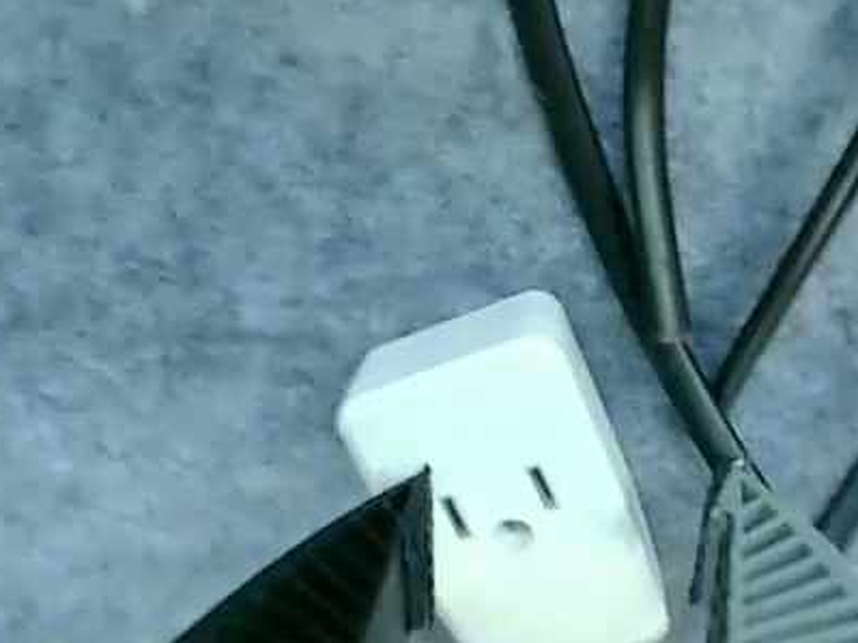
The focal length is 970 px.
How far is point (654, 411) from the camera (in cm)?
13.1
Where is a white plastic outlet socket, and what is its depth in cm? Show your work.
Location: (497, 439)
Edges: (436, 544), (626, 468)
Size in pixels = sqrt((626 - 436)**2 + (544 - 468)**2) = 205 px
Real size ~ 2.7 cm
Depth = focal length * real size / size in pixels = 970 * 2.7 / 205 = 12.8 cm
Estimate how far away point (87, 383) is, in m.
0.132
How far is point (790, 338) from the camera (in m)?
0.125
